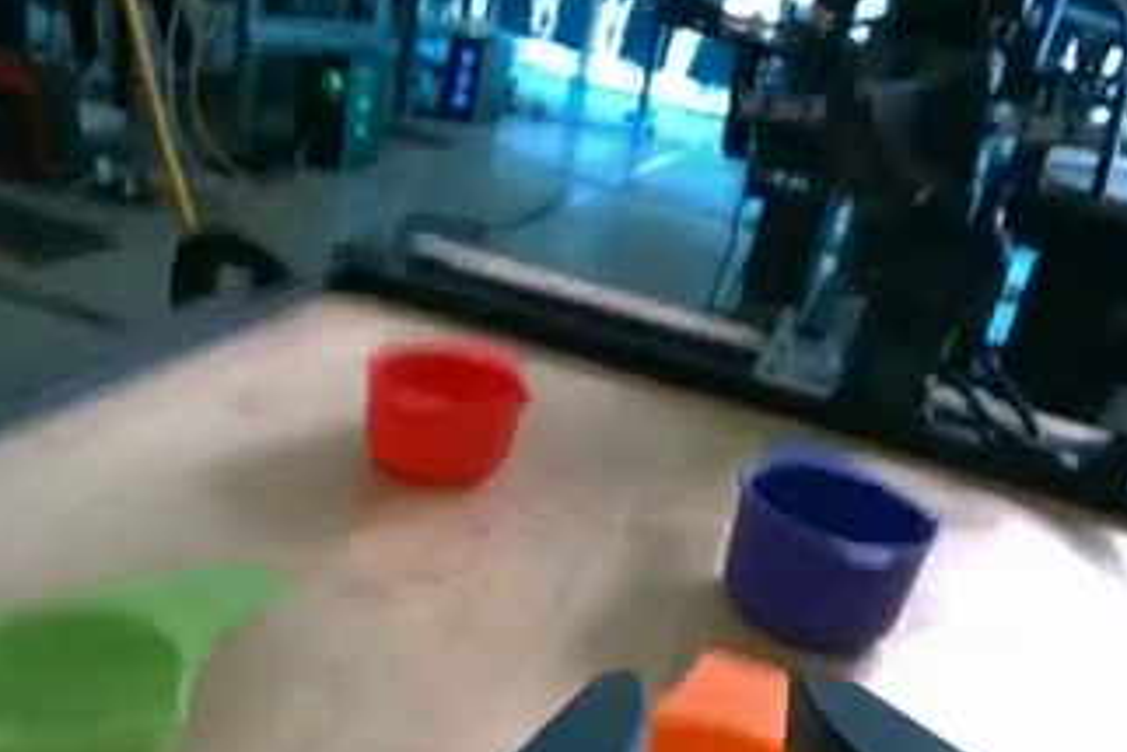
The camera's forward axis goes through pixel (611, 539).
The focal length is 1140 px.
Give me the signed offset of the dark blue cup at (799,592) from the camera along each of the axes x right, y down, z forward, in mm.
75, 21, 451
